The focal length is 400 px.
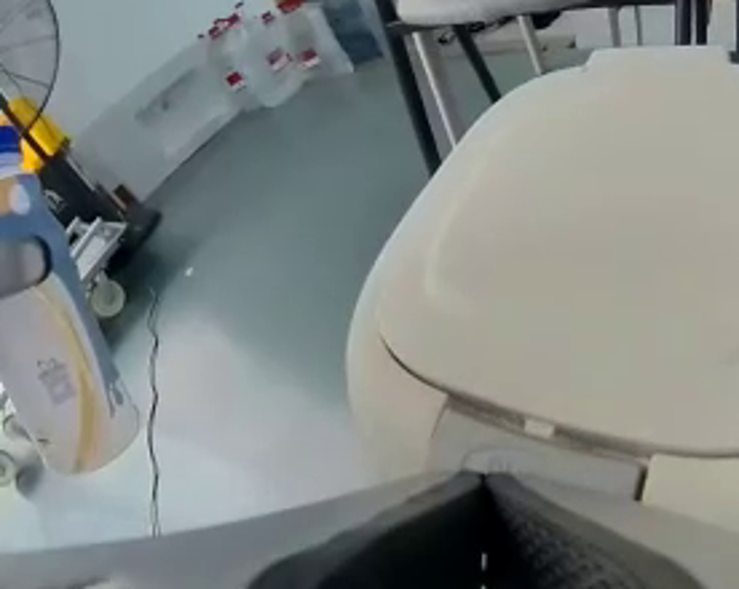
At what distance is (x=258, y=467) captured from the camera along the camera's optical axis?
734 millimetres

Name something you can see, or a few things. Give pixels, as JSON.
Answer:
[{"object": "bottle", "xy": [46, 301]}, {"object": "bin", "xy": [662, 263]}]

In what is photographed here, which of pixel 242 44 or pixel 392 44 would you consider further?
pixel 242 44

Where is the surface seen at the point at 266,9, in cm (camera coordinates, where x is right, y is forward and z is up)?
(-82.1, 250.7, 194.2)

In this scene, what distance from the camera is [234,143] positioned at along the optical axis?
2.10 m

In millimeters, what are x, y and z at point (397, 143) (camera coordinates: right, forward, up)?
(74, 1219, 472)

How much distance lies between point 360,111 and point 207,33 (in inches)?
49.99

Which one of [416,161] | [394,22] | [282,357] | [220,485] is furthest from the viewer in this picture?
[416,161]

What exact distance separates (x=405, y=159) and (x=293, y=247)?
40.2cm

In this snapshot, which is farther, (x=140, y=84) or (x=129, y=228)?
(x=140, y=84)

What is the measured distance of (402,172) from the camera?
3.553ft

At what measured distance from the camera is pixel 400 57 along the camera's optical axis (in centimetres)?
63.0

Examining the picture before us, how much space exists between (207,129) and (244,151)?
756 millimetres

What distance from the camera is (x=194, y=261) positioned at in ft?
4.59

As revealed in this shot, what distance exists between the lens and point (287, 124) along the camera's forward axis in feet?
6.11

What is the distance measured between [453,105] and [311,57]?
1.71 metres

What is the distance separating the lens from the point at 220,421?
0.85m

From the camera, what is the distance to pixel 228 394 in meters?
0.89
